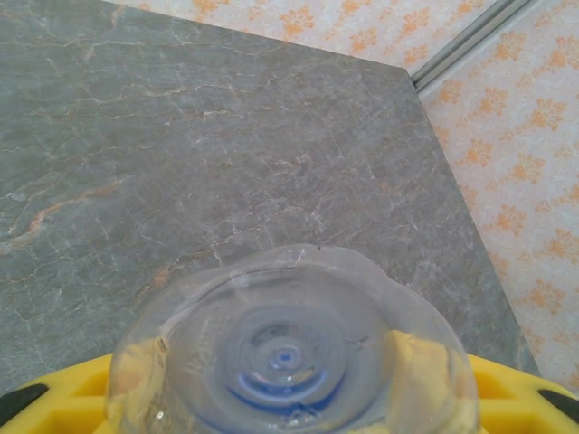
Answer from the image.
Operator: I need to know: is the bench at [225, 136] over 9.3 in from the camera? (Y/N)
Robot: Y
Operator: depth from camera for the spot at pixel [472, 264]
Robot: about 23.3 in
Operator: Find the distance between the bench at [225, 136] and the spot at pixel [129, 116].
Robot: about 4.3 in
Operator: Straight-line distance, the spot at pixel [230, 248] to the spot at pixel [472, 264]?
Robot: about 16.9 in
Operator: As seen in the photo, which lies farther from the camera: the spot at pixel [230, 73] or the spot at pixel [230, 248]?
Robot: the spot at pixel [230, 73]
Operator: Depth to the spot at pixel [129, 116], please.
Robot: about 15.0 in
